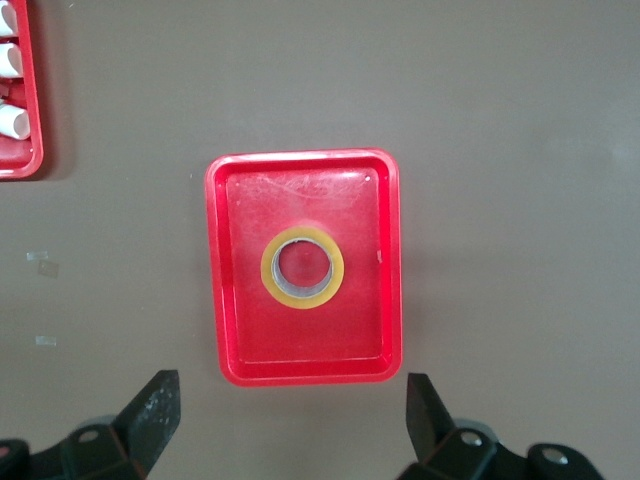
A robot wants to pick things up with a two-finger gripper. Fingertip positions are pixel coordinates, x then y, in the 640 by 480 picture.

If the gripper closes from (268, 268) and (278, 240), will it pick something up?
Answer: No

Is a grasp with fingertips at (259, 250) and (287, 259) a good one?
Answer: Yes

